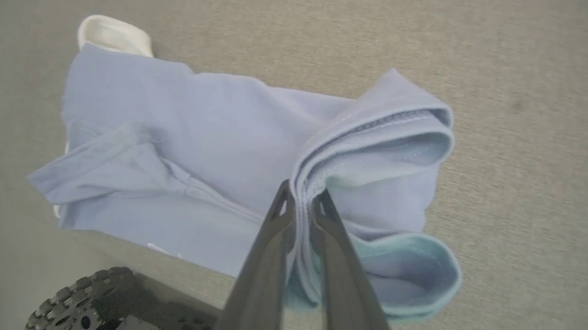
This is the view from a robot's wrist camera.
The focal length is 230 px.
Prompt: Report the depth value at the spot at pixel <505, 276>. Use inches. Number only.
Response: 6

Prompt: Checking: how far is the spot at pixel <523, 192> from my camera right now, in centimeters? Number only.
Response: 16

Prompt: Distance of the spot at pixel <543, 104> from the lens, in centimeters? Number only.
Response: 17

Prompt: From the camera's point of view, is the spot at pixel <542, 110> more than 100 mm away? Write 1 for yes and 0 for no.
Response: 1

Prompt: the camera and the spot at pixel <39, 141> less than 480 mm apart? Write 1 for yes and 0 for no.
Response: 1

